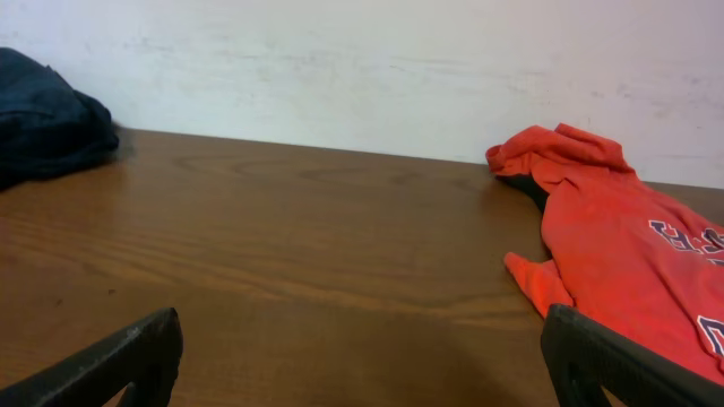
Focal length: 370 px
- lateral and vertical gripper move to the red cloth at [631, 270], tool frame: 10 in to the right; 5 in down
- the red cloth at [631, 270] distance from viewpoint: 14 in
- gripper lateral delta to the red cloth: 10 in to the right
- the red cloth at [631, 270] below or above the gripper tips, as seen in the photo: above
